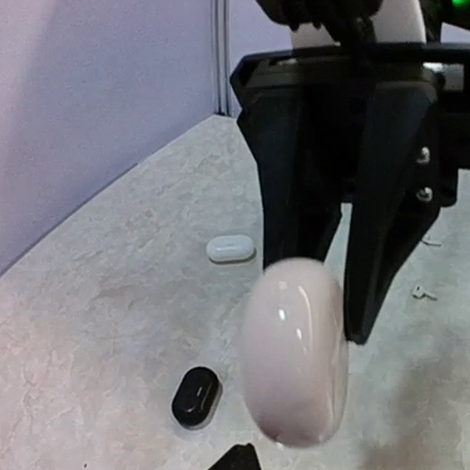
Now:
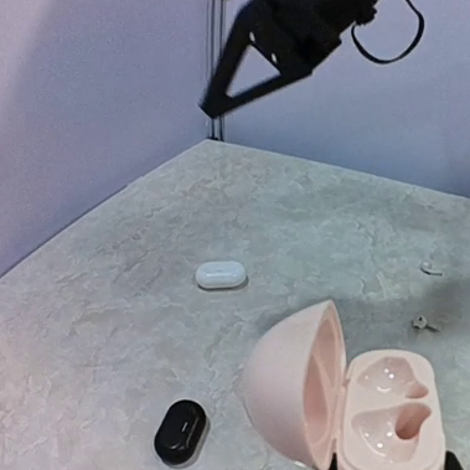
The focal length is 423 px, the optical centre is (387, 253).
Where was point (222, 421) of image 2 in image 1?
[233, 384]
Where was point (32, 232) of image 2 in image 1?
[48, 213]
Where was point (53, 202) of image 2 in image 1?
[67, 184]
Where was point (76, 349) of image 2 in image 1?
[96, 323]
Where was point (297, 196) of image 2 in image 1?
hidden
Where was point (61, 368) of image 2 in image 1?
[82, 342]
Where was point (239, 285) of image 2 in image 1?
[248, 258]
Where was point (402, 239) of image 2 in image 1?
hidden
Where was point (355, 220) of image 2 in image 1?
hidden
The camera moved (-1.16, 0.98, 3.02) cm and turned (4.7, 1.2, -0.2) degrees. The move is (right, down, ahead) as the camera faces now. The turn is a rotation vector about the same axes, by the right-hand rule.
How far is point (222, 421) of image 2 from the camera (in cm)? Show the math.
Match in image 1: (233, 384)
Lens distortion: too large to triangulate
Depth by eye ≈ 36.8 cm
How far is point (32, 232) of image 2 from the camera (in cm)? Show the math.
Match in image 1: (48, 213)
Lens distortion: too large to triangulate
Depth by eye ≈ 51.3 cm
